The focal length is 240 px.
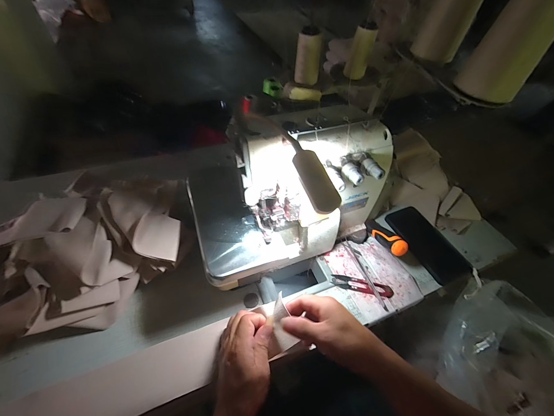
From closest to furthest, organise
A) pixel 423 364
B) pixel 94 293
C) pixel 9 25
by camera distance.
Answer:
pixel 94 293 → pixel 423 364 → pixel 9 25

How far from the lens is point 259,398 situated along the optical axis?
253 mm

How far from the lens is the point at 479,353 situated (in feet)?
1.11

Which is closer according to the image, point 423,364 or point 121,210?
point 121,210

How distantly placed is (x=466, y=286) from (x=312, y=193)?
429 millimetres

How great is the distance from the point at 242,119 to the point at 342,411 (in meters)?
0.57

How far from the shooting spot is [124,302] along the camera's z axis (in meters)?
0.38

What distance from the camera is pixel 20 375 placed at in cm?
31.4

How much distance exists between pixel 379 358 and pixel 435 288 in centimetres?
26.7

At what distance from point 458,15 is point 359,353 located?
1.904 ft

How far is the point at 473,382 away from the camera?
329 mm

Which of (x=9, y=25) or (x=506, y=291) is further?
(x=9, y=25)

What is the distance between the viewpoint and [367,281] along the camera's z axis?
1.413 feet

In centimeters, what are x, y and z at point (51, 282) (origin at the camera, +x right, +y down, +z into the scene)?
(-30.3, 9.9, 32.5)

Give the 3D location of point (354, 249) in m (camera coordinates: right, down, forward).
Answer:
(0.151, 0.081, 0.474)

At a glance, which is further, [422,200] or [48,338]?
[422,200]

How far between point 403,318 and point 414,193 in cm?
28.3

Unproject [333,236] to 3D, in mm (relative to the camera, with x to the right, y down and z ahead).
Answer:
(99, 50, 422)

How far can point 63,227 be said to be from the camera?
1.154 feet

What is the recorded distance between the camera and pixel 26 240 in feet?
1.14

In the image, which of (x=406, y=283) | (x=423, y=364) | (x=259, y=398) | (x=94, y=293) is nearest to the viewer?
(x=259, y=398)

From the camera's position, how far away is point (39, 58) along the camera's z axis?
58.34 inches

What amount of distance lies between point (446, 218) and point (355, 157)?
31.9 cm
